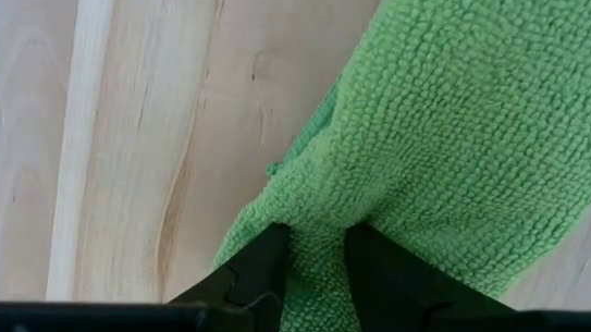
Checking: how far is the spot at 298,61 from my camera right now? ~4.0 inches
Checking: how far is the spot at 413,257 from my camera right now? ~3.1 inches
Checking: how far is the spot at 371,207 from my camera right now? ~3.6 inches
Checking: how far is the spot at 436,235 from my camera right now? ~3.6 inches
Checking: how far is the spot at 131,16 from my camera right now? ~4.2 inches
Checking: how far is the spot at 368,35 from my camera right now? ~3.3 inches
